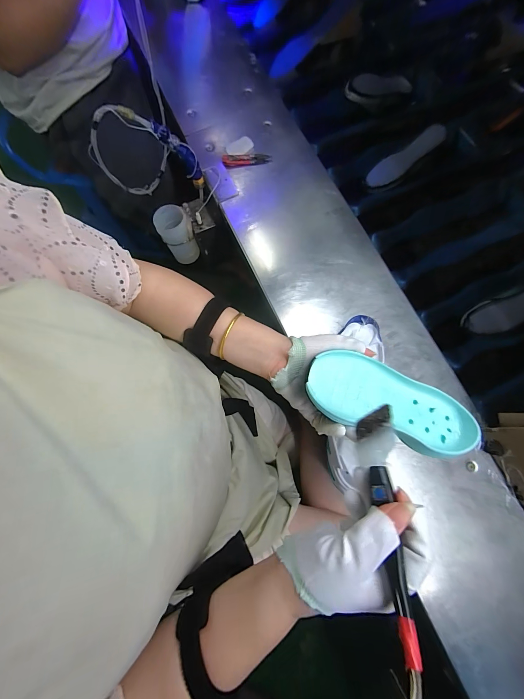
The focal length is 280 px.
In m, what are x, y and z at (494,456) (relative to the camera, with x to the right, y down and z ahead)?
(0.371, 0.171, 0.441)

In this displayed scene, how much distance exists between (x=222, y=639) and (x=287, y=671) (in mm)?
1268

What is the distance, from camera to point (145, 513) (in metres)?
0.188

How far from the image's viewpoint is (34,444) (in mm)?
143

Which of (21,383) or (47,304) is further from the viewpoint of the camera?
(47,304)

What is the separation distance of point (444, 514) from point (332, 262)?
1.508ft

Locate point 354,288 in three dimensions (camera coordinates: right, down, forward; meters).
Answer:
(0.174, -0.114, 0.519)

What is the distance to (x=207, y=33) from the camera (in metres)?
0.682

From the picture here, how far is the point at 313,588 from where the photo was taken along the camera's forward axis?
19.9cm

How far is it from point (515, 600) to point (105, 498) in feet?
1.896

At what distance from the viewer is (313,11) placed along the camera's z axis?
714 mm

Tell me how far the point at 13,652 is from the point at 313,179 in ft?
2.315

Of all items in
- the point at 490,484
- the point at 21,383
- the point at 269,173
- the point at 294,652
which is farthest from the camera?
the point at 294,652

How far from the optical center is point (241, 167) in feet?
1.921

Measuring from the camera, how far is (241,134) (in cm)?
60.9

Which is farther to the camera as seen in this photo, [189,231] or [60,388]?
[189,231]

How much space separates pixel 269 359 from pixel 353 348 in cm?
9.8

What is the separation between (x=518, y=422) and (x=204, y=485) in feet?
1.466

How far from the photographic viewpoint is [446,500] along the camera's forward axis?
432 mm

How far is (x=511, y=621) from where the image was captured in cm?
39.1

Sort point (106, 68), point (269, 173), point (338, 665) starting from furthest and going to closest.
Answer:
1. point (338, 665)
2. point (106, 68)
3. point (269, 173)

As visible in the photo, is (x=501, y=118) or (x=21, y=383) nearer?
(x=21, y=383)

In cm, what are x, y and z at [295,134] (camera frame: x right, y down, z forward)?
(7.5, -47.8, 61.6)
